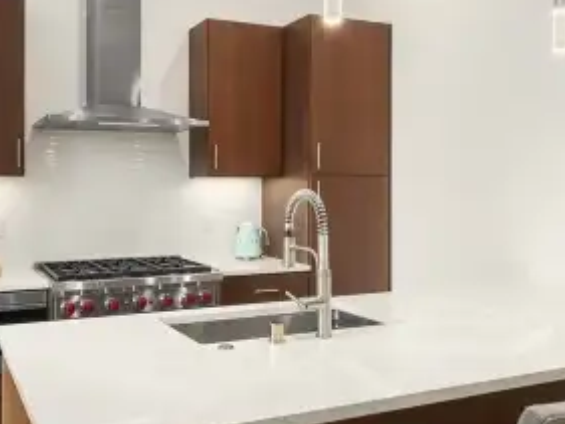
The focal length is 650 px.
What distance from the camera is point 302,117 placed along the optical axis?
13.1ft

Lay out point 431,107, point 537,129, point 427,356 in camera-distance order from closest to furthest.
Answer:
point 427,356 < point 537,129 < point 431,107

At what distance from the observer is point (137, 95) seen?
3.78m

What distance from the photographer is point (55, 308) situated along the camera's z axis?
3217 millimetres

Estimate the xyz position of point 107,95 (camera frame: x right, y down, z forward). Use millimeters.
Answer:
(-1024, -682, 3673)

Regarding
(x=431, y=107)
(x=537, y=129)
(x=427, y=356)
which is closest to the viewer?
(x=427, y=356)

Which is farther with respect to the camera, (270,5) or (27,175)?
(270,5)

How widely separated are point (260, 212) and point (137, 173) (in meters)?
0.90

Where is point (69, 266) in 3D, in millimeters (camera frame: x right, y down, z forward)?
(-1221, 306, 3644)

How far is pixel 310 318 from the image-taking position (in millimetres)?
2485

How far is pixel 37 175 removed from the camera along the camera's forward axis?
12.3 feet

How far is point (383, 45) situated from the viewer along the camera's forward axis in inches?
165

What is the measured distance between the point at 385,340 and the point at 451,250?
1.90 meters

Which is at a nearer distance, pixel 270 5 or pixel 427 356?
pixel 427 356

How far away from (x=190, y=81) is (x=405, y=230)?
5.47 ft

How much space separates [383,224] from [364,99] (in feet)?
2.65

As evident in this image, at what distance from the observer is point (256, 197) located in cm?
448

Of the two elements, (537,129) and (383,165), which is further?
(383,165)

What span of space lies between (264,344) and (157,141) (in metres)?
2.44

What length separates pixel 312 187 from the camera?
3940 millimetres

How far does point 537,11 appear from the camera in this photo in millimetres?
3227

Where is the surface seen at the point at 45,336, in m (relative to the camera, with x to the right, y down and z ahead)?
(-0.71, 0.37, 1.92)

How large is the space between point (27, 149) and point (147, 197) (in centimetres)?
81
